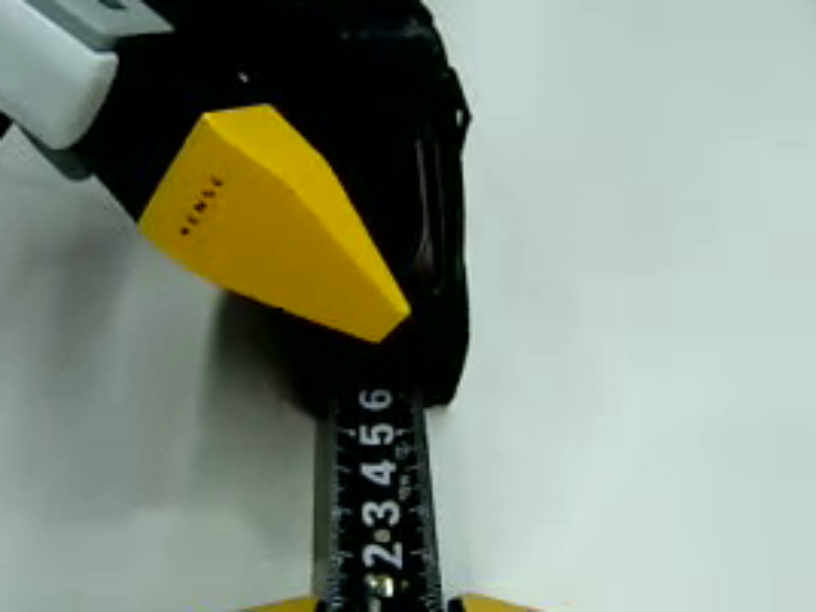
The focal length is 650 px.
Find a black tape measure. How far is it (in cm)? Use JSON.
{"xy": [385, 570], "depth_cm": 11.5}
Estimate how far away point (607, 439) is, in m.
0.161
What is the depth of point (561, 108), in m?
0.269
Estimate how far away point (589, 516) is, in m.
0.147
